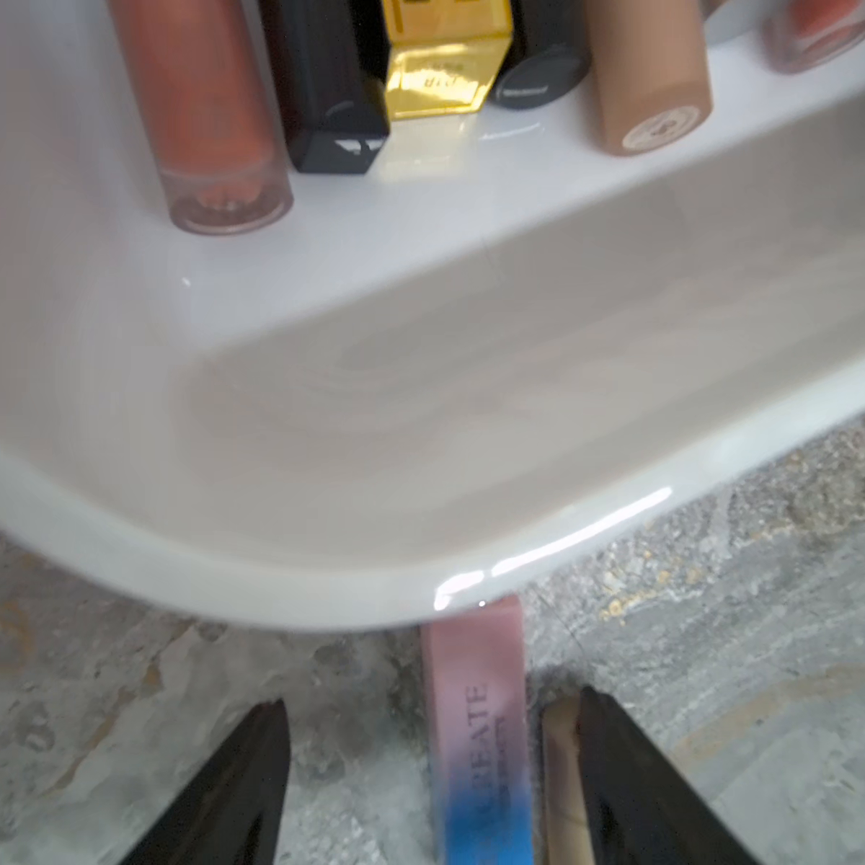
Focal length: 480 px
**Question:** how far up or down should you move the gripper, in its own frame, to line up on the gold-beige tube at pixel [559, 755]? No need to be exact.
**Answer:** Down: 21mm

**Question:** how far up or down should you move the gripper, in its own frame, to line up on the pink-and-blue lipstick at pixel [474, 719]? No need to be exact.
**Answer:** Down: 3mm

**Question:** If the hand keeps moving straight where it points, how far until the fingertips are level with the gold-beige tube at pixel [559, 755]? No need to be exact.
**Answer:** 6mm

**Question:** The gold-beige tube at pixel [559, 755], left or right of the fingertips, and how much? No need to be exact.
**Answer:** Right: 29mm

